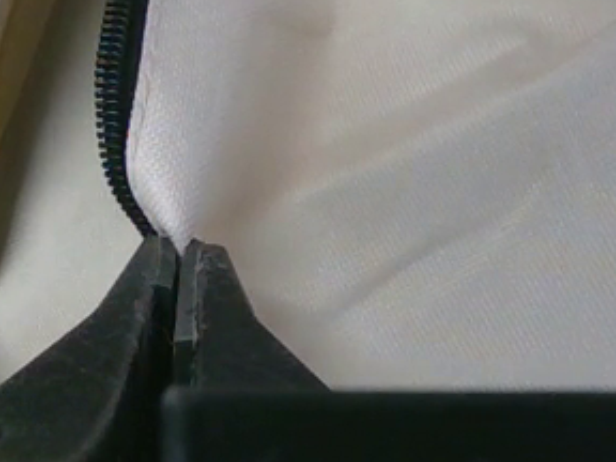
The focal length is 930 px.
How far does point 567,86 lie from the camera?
0.204 m

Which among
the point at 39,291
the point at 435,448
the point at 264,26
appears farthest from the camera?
the point at 39,291

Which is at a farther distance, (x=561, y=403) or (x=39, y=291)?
(x=39, y=291)

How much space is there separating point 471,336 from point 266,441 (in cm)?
19.0

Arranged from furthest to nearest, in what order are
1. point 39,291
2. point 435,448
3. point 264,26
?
point 39,291
point 264,26
point 435,448

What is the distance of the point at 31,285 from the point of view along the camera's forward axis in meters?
0.232

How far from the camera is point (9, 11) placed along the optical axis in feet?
0.684

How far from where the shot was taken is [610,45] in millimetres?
203

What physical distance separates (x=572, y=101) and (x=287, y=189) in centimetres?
6.5

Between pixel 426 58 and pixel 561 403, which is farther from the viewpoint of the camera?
pixel 426 58

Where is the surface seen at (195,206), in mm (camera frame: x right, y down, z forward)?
(-25, -5, 199)

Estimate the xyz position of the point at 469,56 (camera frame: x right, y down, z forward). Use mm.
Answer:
(36, -40, 211)

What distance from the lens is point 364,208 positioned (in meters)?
0.211

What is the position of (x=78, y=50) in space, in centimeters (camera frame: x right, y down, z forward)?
(-5.7, -4.4, 22.1)

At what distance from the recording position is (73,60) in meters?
0.222

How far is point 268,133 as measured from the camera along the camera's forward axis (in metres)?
0.208

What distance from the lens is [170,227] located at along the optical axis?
19.7cm

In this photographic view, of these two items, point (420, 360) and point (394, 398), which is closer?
point (394, 398)

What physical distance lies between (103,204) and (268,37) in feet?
0.198

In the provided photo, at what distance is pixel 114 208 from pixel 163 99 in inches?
1.76

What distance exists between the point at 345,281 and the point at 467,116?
0.152ft

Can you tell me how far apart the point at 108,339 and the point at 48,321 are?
0.142 m

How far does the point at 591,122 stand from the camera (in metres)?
0.205
